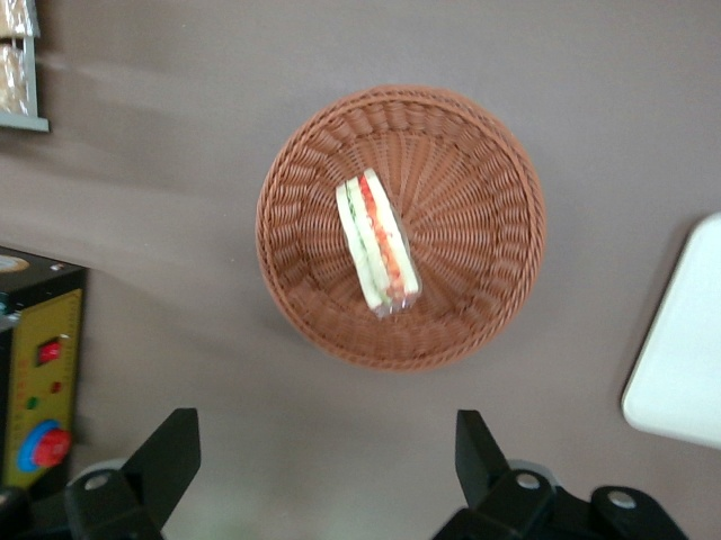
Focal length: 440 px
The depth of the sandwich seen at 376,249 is forty centimetres.
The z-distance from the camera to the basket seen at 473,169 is forty-seven centimetres.
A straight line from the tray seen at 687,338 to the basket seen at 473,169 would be thirty-three centimetres long.
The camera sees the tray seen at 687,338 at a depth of fifty-one centimetres.
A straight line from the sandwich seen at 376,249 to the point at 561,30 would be thirty centimetres long.
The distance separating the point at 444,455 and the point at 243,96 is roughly forty-nine centimetres.
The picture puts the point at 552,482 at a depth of eleven centimetres.
